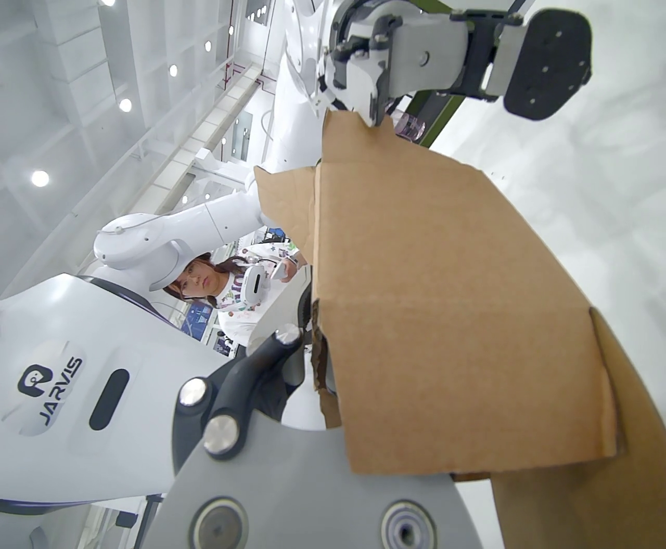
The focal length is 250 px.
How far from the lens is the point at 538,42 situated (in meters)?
0.125

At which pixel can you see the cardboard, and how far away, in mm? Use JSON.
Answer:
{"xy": [442, 312], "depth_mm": 65}

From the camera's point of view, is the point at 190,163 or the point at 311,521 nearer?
the point at 311,521

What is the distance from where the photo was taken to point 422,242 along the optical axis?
0.266ft

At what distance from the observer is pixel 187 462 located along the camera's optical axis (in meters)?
0.052

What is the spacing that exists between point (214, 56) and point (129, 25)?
2390 millimetres

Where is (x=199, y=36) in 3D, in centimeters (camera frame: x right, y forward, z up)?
(-267.1, 483.8, 465.9)

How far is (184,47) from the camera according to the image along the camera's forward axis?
4627 millimetres

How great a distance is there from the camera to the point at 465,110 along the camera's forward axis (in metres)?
0.408

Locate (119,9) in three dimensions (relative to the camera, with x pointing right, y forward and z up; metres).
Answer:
(-3.126, 3.234, 3.759)

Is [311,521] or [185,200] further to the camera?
[185,200]

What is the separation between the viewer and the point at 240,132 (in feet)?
19.657

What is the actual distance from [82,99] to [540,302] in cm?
562.9

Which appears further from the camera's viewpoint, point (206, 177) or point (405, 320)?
point (206, 177)

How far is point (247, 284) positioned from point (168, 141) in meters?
6.022

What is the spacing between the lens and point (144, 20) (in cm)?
366.1

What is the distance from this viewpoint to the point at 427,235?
0.274 feet

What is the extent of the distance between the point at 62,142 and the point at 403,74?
17.716 ft
